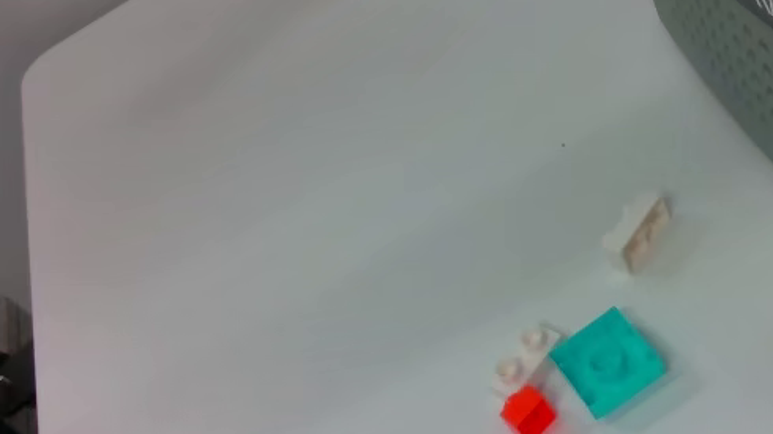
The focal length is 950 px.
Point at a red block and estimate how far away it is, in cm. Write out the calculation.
Position in the image: (527, 415)
Endpoints: (513, 396), (545, 428)
Apparent size = √((545 - 513)² + (428 - 396)²) = 45 px
Actual size ≈ 1.7 cm
Distance = focal length · actual size / apparent size = 950 · 1.7 / 45 = 35.9 cm
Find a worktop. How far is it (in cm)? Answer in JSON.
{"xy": [316, 210], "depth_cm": 47.9}
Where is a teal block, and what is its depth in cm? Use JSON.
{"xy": [608, 362], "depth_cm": 35.0}
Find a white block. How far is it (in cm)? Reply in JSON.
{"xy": [524, 355], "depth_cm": 36.5}
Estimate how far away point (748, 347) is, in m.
0.342
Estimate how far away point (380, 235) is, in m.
0.449
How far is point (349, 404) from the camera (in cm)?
39.6
